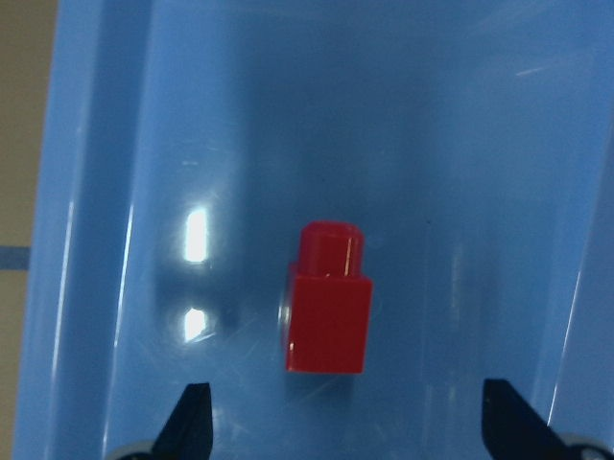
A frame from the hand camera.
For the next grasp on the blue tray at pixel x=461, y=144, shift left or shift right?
The side of the gripper that the blue tray at pixel x=461, y=144 is on is the right.
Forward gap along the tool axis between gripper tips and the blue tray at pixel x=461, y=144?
The blue tray at pixel x=461, y=144 lies ahead of the gripper tips, along the gripper axis, by 5.0 centimetres.
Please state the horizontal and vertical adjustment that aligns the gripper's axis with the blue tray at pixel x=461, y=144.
The alignment correction needed for the blue tray at pixel x=461, y=144 in gripper coordinates is 5.7 centimetres to the right and 9.2 centimetres up.
